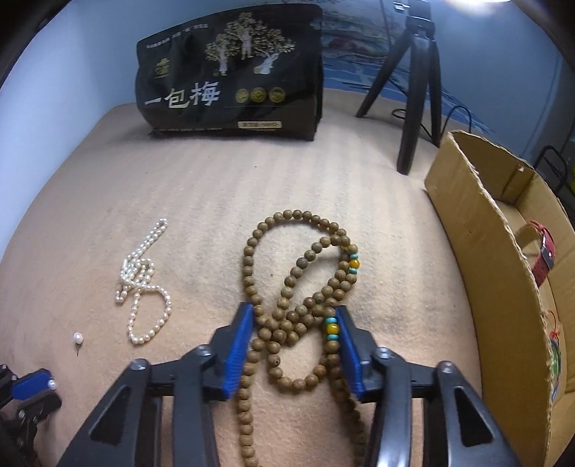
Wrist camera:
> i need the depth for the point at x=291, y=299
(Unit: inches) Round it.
5 inches
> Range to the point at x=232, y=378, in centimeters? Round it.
7 centimeters
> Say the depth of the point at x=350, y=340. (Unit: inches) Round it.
3 inches
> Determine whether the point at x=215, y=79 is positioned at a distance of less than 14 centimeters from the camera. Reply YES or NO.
NO
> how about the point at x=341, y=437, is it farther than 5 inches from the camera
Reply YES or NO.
NO
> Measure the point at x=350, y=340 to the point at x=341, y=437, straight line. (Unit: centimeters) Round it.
6 centimeters
